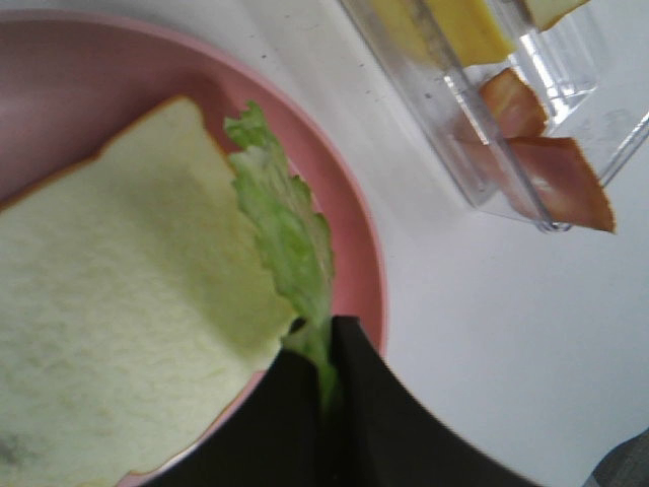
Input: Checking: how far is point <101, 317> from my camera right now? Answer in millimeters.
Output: Roughly 165 mm
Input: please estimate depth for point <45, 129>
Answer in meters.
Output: Roughly 0.175 m
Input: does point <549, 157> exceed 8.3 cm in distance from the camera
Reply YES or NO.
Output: YES
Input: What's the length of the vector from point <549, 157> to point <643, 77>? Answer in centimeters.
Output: Roughly 14.5 cm
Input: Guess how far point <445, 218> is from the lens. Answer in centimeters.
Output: Roughly 25.9 cm
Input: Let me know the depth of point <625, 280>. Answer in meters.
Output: Roughly 0.323 m
